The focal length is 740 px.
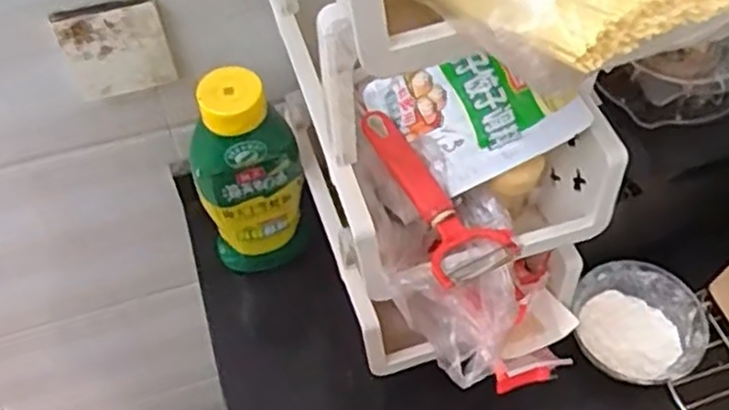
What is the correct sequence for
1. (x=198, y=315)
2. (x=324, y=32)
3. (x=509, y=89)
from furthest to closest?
(x=198, y=315) > (x=509, y=89) > (x=324, y=32)

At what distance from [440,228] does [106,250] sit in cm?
49.0

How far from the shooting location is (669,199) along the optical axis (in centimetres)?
69.1

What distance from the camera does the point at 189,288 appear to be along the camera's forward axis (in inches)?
38.82

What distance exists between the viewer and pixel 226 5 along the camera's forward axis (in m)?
0.649

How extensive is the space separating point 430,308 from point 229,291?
0.307m

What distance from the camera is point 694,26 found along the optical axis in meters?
0.301

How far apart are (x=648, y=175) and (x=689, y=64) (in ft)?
0.338

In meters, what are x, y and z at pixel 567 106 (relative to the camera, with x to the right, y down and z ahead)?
(0.142, -0.069, 0.514)

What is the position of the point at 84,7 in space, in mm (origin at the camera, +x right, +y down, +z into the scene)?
(-227, -160, 597)

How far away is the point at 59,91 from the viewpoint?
63.9 cm

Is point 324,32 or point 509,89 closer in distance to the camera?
point 324,32

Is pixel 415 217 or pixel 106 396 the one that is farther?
pixel 106 396

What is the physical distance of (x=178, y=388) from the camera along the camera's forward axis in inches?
46.88

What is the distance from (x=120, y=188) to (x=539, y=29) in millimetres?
598

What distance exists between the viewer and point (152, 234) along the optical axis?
87.3 cm

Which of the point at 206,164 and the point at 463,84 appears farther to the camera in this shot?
the point at 206,164

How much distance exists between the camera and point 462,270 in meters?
0.520

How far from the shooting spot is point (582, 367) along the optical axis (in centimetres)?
69.8

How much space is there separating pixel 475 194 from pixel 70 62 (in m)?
0.357

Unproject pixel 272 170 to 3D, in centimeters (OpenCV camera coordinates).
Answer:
(-8.0, -3.0, 64.2)

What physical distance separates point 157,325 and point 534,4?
2.804ft

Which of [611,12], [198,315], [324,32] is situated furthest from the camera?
[198,315]
